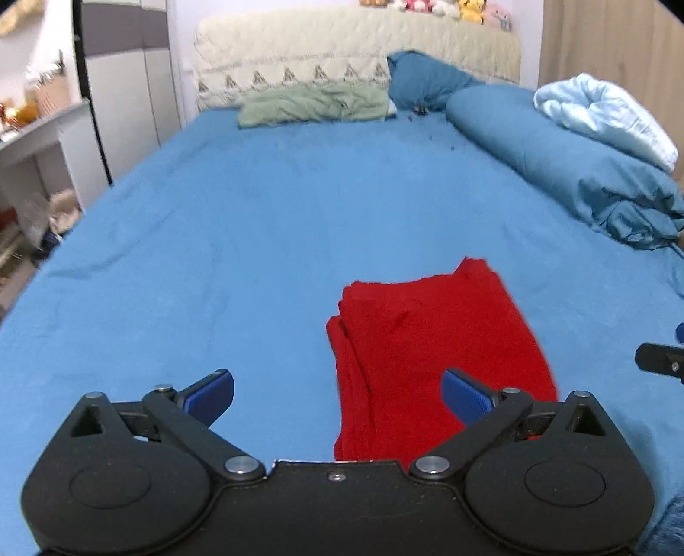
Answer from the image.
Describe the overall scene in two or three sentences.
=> This is a bedroom with a large bed covered by a blue sheet, and a folded red cloth lies on it in front of a dark gripper. Pillows rest near a padded cream headboard with plush toys above it, and bundled bedding lies along the right side. A cluttered white desk and a cabinet stand on the left.
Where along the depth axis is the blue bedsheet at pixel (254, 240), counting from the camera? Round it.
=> About 20 in.
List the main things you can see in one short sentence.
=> A bed with a blue sheet, a padded cream headboard, folded red cloth, pillows, bundled bedding, plush toys and a white desk are visible.
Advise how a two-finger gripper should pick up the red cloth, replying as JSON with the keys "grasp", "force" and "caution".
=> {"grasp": "pinch a raised fold or edge of the cloth", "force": "gentle but firm enough to stop it slipping", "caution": "avoid catching the blue sheet underneath, and lift slowly if it should stay folded"}
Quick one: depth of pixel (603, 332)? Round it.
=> About 14 in.
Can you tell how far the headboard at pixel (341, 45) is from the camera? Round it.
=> About 52 in.
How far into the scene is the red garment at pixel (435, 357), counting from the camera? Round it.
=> About 11 in.
